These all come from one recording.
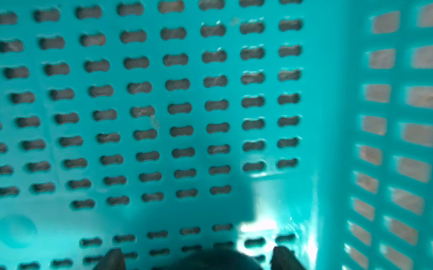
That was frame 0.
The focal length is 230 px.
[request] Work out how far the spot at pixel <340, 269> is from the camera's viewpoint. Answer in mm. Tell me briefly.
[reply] 116 mm.
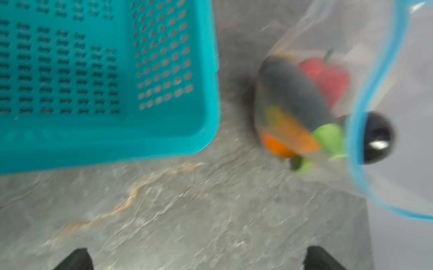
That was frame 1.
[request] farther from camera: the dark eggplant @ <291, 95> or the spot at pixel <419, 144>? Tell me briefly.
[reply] Looks like the spot at pixel <419, 144>.
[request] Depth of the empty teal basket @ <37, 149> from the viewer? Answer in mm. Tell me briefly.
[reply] 107 mm, roughly.
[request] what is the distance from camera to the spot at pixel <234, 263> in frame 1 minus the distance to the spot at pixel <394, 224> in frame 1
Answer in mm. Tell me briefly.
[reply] -317 mm.
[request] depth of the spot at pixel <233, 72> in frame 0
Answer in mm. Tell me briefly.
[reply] Approximately 93 mm.
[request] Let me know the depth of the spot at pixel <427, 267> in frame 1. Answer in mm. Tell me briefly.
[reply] 593 mm or so.
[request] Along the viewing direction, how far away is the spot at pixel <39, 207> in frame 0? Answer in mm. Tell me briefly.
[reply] Close to 95 mm.
